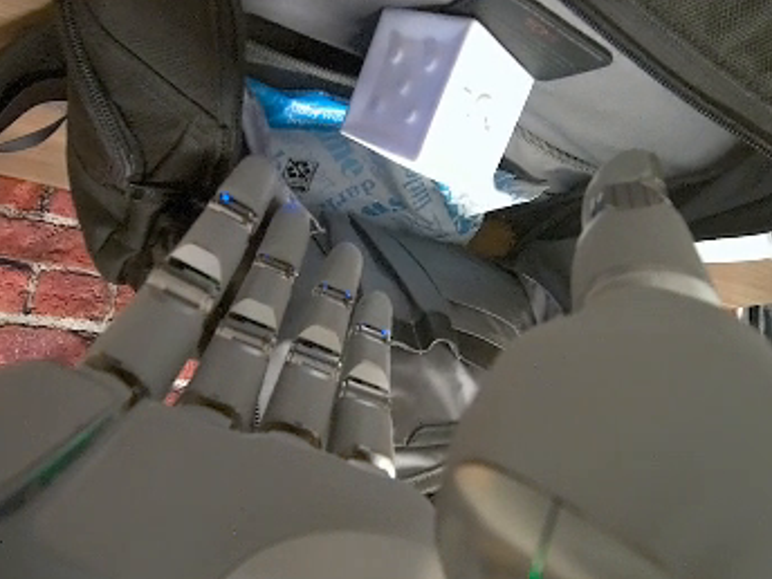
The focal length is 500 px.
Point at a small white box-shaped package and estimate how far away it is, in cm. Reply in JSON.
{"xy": [443, 88], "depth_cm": 19.3}
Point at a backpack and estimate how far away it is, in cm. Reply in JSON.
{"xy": [712, 10], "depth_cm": 15.0}
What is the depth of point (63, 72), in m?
0.381
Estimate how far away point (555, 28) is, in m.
0.172
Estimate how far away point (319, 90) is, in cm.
25.7
